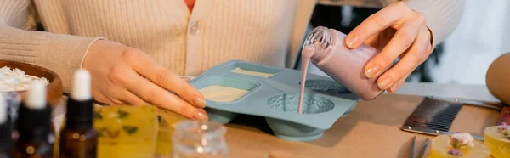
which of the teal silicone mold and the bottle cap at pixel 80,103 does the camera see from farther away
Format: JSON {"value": "teal silicone mold"}
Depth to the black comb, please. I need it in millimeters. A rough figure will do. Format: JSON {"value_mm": 1198}
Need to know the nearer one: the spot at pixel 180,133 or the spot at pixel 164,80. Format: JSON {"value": "spot at pixel 180,133"}
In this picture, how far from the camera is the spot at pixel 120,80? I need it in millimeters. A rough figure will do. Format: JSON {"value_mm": 1094}
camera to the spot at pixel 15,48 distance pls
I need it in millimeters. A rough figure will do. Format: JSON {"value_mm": 1160}
